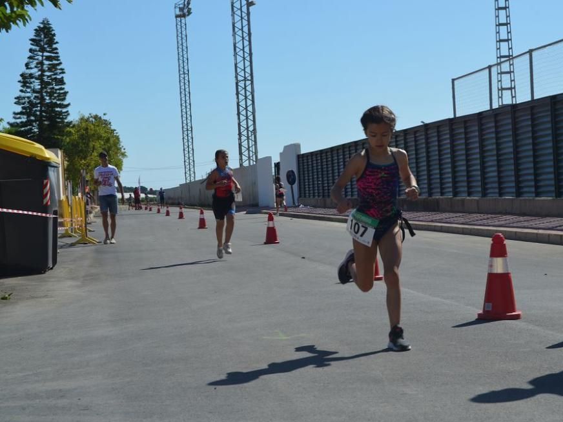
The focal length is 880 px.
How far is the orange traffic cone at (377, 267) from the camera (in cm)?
1033.6
